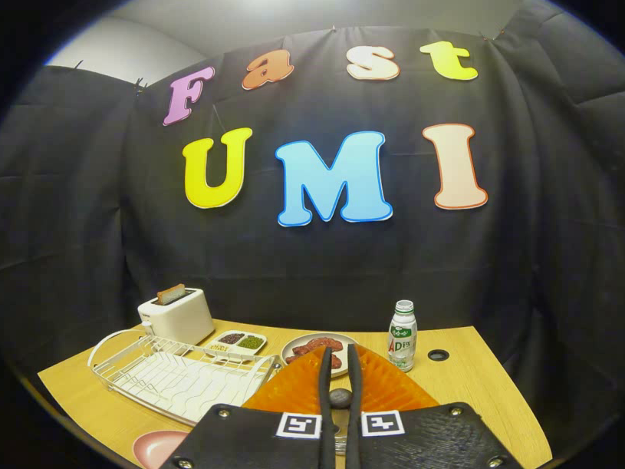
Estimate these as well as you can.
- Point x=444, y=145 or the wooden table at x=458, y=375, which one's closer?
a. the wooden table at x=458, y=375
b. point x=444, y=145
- a
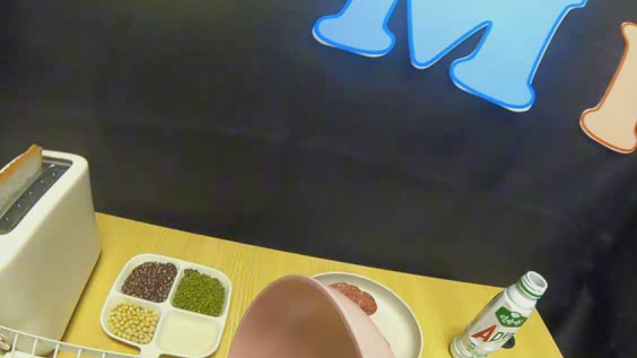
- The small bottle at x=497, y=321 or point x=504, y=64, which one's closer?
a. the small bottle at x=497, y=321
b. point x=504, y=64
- a
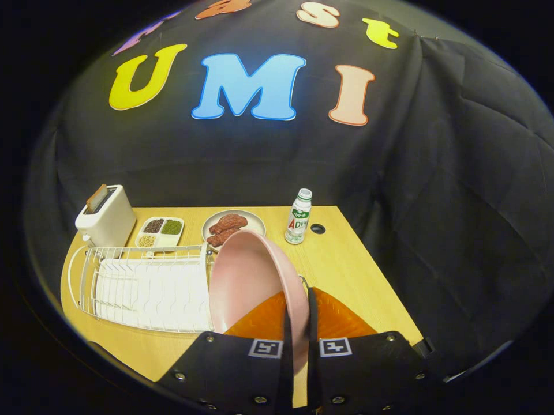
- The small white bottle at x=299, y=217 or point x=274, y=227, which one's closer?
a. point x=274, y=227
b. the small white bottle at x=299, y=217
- b
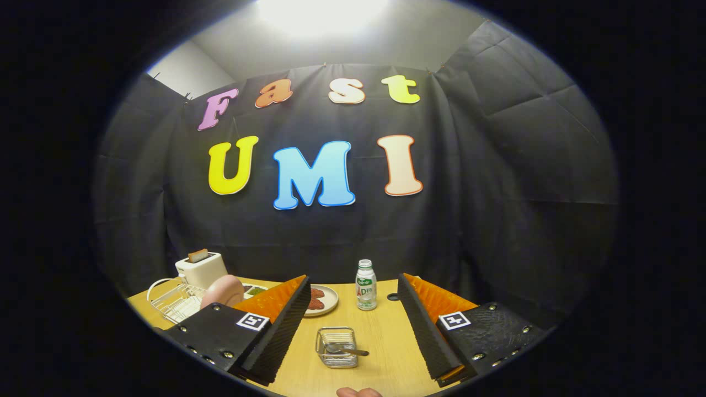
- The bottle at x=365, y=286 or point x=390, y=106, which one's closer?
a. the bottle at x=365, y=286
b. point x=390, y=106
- a
